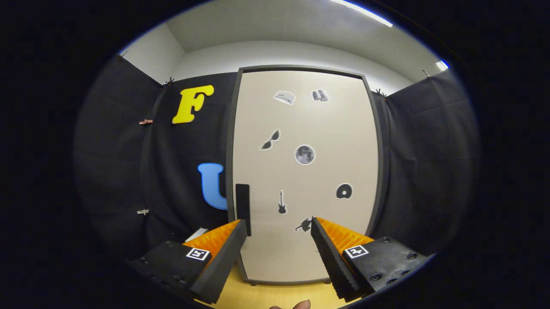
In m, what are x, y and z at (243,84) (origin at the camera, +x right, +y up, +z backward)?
(-0.094, 0.232, -0.319)

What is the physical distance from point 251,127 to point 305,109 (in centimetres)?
13.7

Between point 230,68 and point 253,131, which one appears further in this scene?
point 230,68

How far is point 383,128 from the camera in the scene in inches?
31.74

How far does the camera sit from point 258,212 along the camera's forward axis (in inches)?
12.06

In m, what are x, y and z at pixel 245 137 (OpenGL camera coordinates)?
(-0.074, 0.061, -0.314)

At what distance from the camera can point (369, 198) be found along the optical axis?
299mm

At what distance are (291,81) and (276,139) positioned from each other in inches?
7.33

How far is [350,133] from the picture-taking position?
0.306 m

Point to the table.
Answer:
(275, 296)

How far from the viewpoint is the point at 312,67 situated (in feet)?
1.015

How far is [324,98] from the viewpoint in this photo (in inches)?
12.23

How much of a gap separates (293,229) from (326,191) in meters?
0.135

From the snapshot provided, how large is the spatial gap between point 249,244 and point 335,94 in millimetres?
508

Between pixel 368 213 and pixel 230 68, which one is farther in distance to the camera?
pixel 230 68

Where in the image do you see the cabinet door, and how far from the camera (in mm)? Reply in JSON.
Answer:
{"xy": [305, 172], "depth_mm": 307}

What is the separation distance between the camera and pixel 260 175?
0.310 m

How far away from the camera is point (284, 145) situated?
1.019 feet
